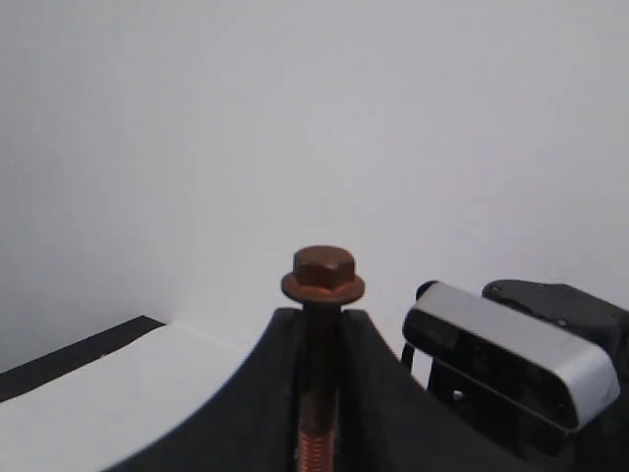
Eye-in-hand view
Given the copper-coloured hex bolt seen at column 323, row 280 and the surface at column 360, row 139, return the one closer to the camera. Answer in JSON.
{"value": "copper-coloured hex bolt seen at column 323, row 280"}
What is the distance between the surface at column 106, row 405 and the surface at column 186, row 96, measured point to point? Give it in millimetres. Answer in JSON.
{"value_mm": 490}
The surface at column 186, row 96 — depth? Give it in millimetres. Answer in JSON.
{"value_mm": 827}
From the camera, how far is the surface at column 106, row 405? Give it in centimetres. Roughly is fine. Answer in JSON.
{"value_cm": 63}
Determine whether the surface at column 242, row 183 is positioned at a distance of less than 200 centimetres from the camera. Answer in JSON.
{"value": true}
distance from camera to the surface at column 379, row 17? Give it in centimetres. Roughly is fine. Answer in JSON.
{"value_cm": 69}
